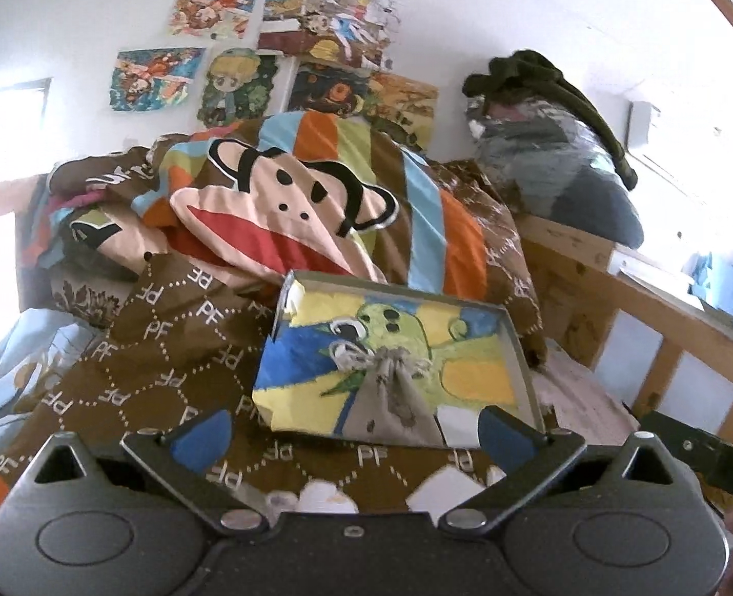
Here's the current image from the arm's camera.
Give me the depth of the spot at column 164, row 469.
About 2.7 inches
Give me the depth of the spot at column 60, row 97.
About 41.0 inches
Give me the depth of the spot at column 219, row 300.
About 19.2 inches
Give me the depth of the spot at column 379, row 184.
About 27.3 inches
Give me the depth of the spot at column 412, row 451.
About 15.2 inches
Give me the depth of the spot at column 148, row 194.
About 19.6 inches
